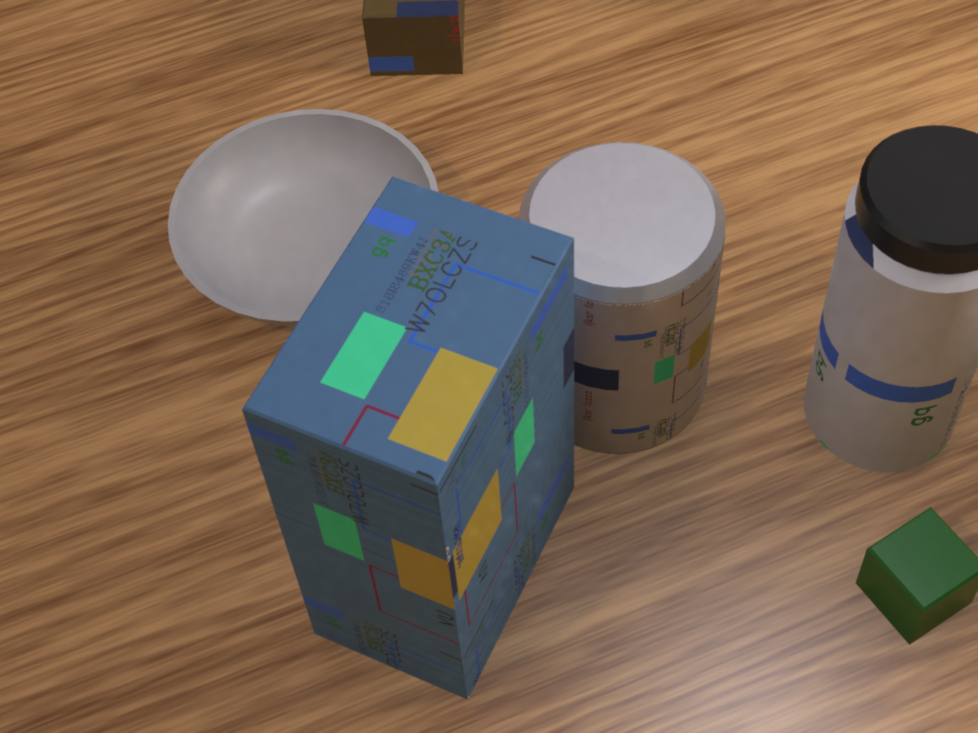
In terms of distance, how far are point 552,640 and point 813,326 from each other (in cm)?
17.9

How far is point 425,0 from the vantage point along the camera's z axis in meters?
0.734

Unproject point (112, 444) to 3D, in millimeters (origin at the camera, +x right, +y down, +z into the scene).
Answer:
(-154, 32, 654)

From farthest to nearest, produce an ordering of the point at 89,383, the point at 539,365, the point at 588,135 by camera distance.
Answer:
the point at 588,135 > the point at 89,383 > the point at 539,365

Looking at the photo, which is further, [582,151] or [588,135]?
[588,135]

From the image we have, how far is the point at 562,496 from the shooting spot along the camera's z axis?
61.8cm

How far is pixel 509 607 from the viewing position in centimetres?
59.8

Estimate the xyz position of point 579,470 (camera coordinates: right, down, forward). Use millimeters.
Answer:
(36, 41, 638)

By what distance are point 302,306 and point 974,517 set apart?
287 millimetres

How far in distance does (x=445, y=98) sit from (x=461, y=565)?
308 millimetres

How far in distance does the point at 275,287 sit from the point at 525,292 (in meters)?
0.227

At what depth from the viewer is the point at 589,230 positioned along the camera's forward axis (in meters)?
0.565

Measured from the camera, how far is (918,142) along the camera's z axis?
1.762 feet

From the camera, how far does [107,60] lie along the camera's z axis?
0.776 meters

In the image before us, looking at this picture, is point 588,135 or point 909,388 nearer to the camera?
point 909,388

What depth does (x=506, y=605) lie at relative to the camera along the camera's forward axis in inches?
23.29

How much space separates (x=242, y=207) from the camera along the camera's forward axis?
28.05 inches
